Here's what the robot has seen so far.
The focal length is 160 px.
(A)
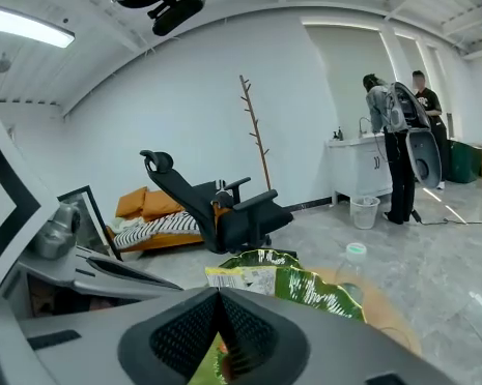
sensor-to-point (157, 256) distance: 167cm
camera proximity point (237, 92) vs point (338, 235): Point (338, 235)
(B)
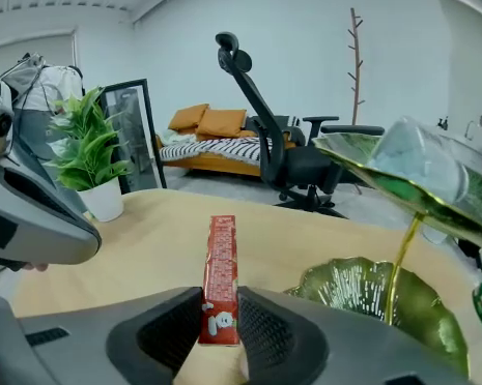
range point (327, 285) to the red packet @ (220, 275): 13cm
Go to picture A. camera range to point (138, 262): 161cm
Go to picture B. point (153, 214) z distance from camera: 34cm
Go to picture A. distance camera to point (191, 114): 182cm
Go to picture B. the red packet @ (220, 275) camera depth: 11cm
